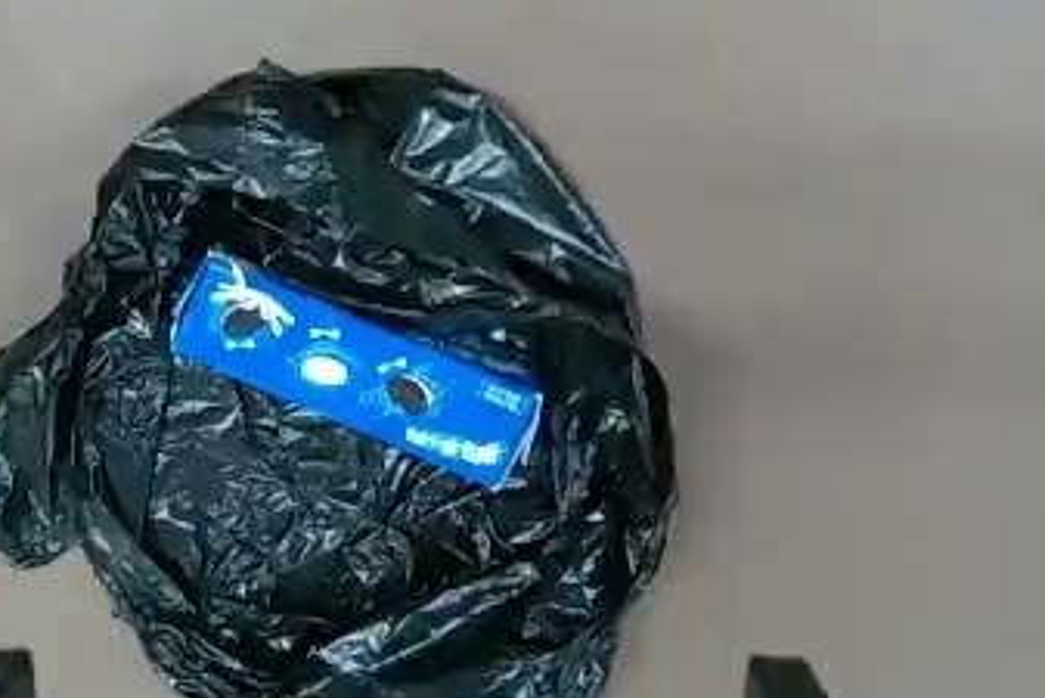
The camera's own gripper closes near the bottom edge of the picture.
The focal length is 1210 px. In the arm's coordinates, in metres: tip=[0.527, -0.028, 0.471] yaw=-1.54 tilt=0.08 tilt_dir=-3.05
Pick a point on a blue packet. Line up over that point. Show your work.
Blue packet: at (355, 373)
Going straight down, the gripper lands at: (452, 219)
Error right in the picture ≈ -0.047 m
Error up in the picture ≈ -0.079 m
Picture right, in the arm's axes = (cos(yaw), sin(yaw)) = (cos(-1.54), sin(-1.54)) = (0.031, -1.000)
Picture up, in the arm's axes = (-sin(yaw), cos(yaw)) = (1.000, 0.031)
Move = error right × picture right + error up × picture up = -0.047 × (0.031, -1.000) + (-0.079) × (1.000, 0.031) = (-0.080, 0.045) m
New position = tip + move = (0.527, -0.028) + (-0.080, 0.045) = (0.447, 0.017) m
Length of the move = √((-0.080)² + 0.045²) = 0.092 m
Lined up before the move (within 0.02 m)? 0.092 ≥ 0.02, so no
